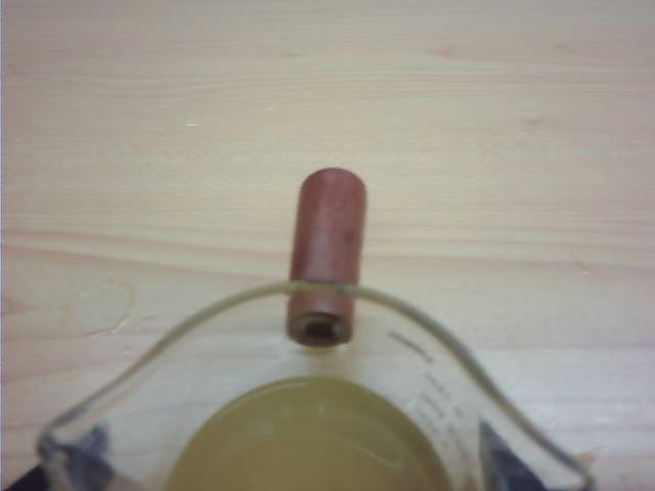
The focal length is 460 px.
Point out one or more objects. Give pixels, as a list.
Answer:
- brown stub handle [325,256]

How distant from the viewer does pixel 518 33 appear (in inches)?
11.78

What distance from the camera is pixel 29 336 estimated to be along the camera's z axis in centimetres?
14.1

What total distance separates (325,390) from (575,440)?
0.210 ft

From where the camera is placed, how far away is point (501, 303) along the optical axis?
14.7cm

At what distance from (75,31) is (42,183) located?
0.577 feet

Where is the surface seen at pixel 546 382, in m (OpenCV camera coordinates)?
(0.058, 0.038, 0.128)

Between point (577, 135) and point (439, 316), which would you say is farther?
point (577, 135)

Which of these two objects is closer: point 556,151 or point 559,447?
point 559,447

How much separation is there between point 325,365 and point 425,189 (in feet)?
0.29

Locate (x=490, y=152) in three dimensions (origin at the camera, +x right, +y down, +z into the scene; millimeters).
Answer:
(69, -40, 205)

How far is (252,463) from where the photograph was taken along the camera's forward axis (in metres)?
0.11

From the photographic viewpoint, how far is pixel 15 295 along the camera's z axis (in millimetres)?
152

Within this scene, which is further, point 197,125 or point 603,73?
point 603,73

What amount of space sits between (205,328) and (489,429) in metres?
0.09

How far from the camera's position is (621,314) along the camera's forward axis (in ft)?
0.47

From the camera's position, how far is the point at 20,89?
0.837 ft

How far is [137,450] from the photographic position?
4.57 inches
